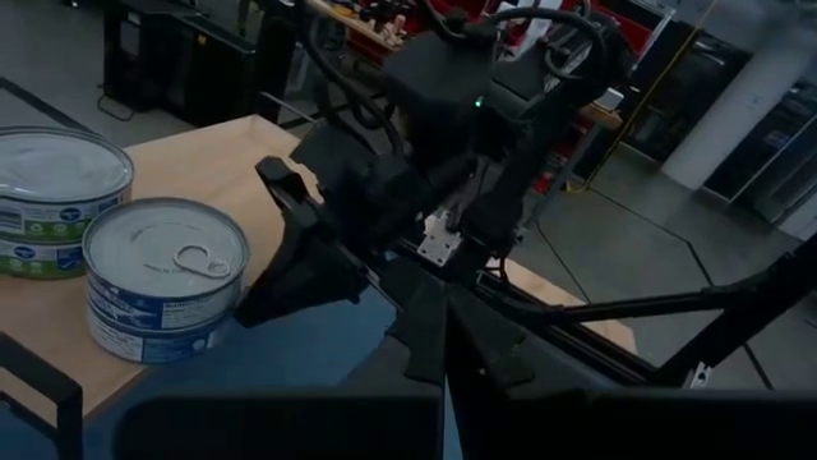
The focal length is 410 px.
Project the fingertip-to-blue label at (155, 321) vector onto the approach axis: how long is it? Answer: 99 millimetres
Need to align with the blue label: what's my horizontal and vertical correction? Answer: left: 152 millimetres / down: 67 millimetres
